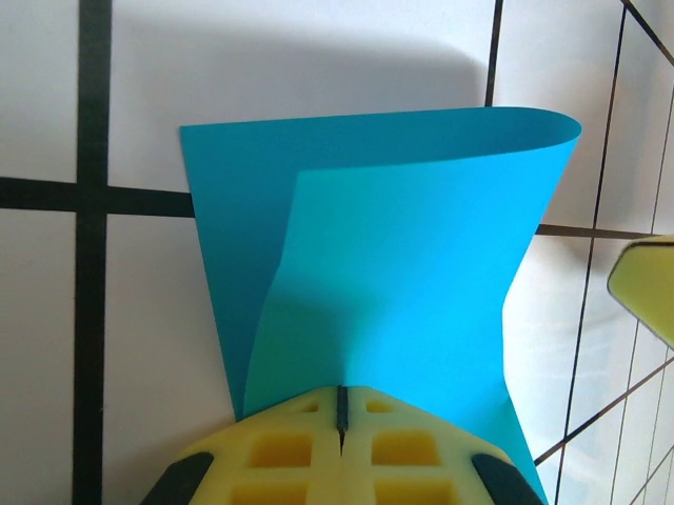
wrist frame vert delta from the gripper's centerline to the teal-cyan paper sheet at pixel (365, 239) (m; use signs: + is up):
0.042
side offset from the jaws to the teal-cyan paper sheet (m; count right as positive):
0.004
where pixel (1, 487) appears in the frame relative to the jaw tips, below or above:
below
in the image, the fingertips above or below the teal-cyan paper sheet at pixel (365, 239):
below
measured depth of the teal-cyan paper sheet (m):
0.073
